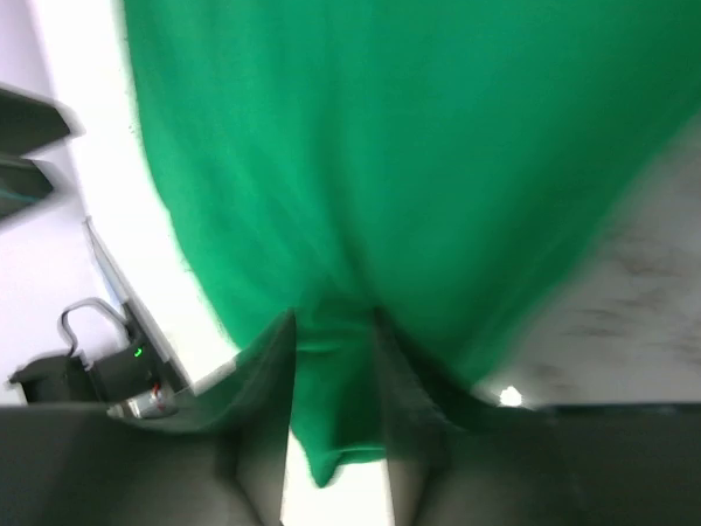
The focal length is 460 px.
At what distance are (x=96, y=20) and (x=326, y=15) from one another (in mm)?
307

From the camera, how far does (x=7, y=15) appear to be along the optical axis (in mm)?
542

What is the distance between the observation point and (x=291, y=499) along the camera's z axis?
1.013ft

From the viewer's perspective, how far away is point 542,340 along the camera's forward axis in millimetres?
111

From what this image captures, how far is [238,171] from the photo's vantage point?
160mm

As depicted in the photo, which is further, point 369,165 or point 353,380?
point 353,380

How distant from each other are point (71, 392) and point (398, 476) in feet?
1.681

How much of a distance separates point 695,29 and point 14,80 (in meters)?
0.733

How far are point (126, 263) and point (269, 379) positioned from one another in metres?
0.507

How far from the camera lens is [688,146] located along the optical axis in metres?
0.076

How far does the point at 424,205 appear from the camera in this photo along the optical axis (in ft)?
0.367

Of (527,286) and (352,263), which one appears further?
(352,263)

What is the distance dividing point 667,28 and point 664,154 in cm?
2.0

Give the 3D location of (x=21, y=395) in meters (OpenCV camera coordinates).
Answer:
(-0.337, 0.136, 0.458)

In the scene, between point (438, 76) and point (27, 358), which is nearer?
point (438, 76)

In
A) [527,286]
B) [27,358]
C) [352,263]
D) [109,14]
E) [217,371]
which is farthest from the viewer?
[27,358]

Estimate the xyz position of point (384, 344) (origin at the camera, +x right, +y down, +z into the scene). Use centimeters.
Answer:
(0.8, 2.0, 11.3)

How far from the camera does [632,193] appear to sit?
85 millimetres

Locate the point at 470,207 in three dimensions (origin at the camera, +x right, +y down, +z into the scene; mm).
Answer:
(27, -13, 104)

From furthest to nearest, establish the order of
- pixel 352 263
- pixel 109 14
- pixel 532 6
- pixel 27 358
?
pixel 27 358, pixel 109 14, pixel 352 263, pixel 532 6

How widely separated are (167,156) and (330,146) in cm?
10.0

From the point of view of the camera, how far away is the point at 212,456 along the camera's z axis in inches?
1.87

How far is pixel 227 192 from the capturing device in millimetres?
169
